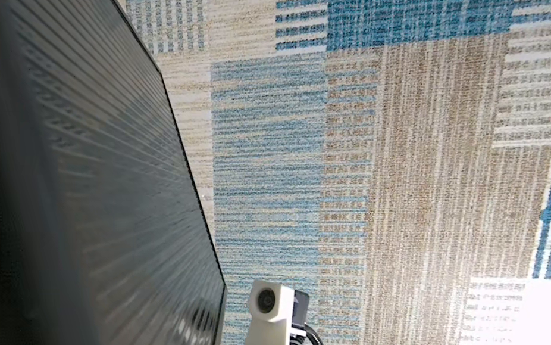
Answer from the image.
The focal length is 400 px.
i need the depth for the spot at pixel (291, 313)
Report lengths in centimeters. 35.7cm
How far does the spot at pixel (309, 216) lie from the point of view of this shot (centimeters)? 58.8cm
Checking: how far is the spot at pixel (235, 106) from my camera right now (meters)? 0.560m
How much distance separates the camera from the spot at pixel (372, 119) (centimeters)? 57.2cm
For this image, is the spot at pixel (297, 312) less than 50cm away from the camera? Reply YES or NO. YES
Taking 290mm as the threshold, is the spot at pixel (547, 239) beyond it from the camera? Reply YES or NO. YES
